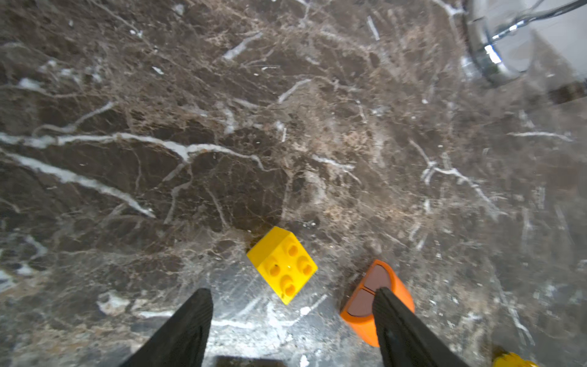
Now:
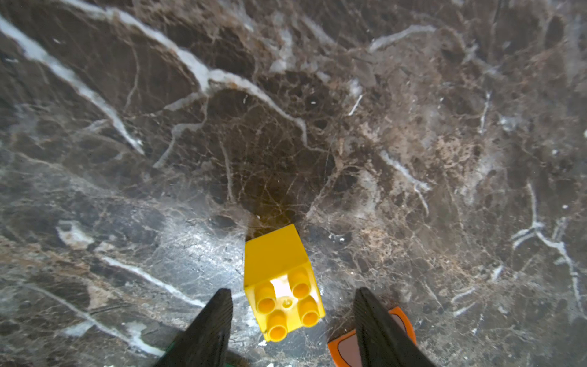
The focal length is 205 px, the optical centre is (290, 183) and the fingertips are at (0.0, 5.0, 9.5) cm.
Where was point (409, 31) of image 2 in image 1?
[297, 85]
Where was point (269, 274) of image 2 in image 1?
[269, 252]
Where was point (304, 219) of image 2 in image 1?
[281, 220]
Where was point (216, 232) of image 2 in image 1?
[222, 255]
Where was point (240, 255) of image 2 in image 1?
[246, 266]
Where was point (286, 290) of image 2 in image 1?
[284, 256]
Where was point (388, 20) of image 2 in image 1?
[282, 84]
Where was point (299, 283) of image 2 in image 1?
[290, 246]
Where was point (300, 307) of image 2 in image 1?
[298, 265]
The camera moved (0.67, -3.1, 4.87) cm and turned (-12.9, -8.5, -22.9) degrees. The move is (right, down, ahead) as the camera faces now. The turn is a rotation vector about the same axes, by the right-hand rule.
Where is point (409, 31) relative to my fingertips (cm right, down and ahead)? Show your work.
Same point in image 1: (297, 85)
Lens distortion: small, but non-square pixels can throw off triangulation
Depth ≈ 11.3 cm
Right of the camera ≈ 6.6 cm
Down from the camera ≈ -7.9 cm
Offset = (right, down, depth) - fingertips = (6.6, -7.9, 11.3) - (0.0, 5.0, 9.5) = (6.6, -12.9, 1.8) cm
Between the fingers? no
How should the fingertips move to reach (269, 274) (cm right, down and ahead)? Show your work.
Same point in image 1: (269, 252)
Lens distortion: small
With the camera's turn undone = (269, 252) rotated by (12.9, 8.5, 22.9) degrees = (284, 197)
Parallax in y = 197 - 274 = -77 px
Pixels from centre = 197 - 183 = 14 px
Depth = (focal length · move down - pixels from centre · move ahead) / parallax = (205 · (-3.1) - 14 · 4.87) / (-77) = (-635.5 - 68.18) / (-77) = -703.68 / (-77) = 9.1 cm
Right of the camera ≈ -1.0 cm
Down from the camera ≈ 3.8 cm
Offset = (right, down, depth) - fingertips = (-1.0, 3.8, 9.1) - (0.0, 5.0, 9.5) = (-1.0, -1.2, -0.4) cm
Between the fingers? maybe
